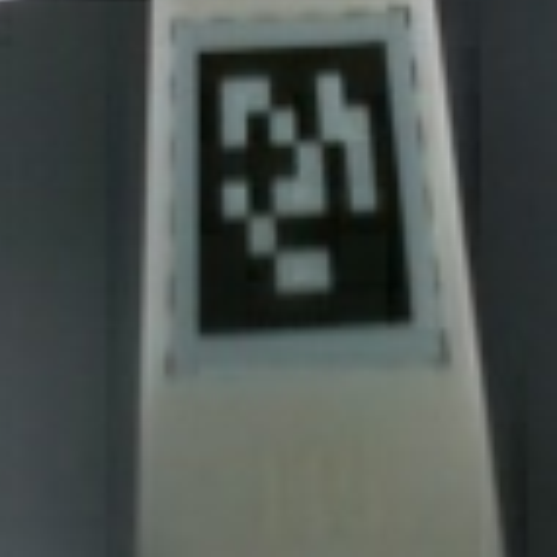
Input: Estimate the camera's range to the point at (542, 73). In cm, please. Return JSON.
Output: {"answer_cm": 30.3}
Input: depth of the point at (61, 214)
In cm, please. Return JSON.
Output: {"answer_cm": 33.4}
Input: Depth-wise, which is further back, the point at (90, 384) or the point at (61, 102)? Return JSON.
Output: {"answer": "point at (90, 384)"}
Input: What's the camera depth reading for the point at (20, 149)? In cm, please. Return JSON.
Output: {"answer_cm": 32.0}
Input: How far away from the viewer does the point at (530, 73) sit? In cm, please. Return JSON.
Output: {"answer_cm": 30.3}
